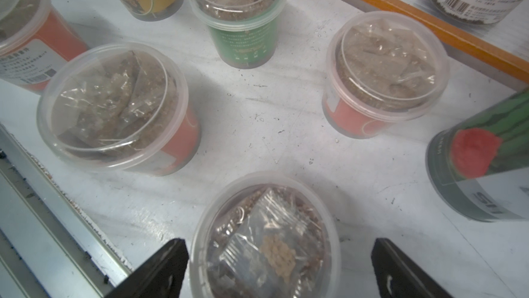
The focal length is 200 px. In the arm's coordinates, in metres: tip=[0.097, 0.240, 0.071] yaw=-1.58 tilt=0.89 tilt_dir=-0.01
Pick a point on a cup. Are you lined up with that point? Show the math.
Cup: at (264, 228)
Spot straight below the gripper: (282, 249)
Error right in the image ≈ -0.008 m
Error up in the image ≈ 0.008 m
Image right, in the arm's axes = (cos(yaw), sin(yaw)) = (cos(-1.58), sin(-1.58)) = (-0.009, -1.000)
Image up, in the arm's axes = (-sin(yaw), cos(yaw)) = (1.000, -0.009)
Move = error right · image right + error up · image up = -0.008 · (-0.009, -1.000) + 0.008 · (1.000, -0.009) = (0.008, 0.008) m
Target = tip + move = (0.097, 0.240) + (0.008, 0.008) = (0.105, 0.248) m
Distance to move = √(0.008² + 0.008²) = 0.011 m
Lined up (within 0.02 m)? 0.011 < 0.02, so yes
